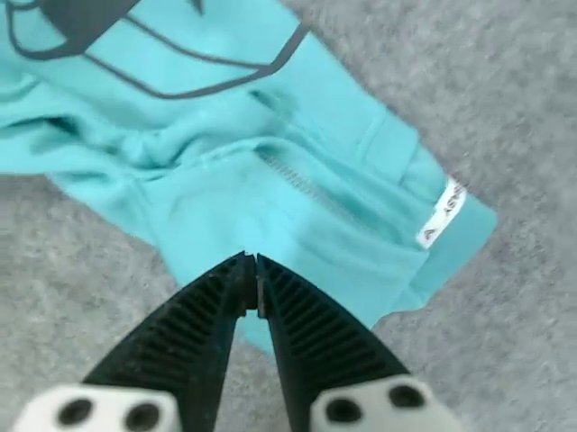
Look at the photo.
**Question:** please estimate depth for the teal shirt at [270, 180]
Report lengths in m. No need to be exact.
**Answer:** It's about 0.18 meters away.

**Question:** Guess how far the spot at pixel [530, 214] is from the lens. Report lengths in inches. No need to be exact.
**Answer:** The spot at pixel [530, 214] sits about 8 inches away.

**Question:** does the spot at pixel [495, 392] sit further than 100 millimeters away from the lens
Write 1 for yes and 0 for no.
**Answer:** 1

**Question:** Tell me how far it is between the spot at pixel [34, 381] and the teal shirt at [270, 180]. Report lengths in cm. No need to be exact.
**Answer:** Around 15 centimeters, point to point.

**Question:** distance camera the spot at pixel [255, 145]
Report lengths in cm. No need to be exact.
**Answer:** Roughly 17 centimeters.

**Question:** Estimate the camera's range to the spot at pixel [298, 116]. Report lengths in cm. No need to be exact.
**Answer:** I'd estimate 18 centimeters.

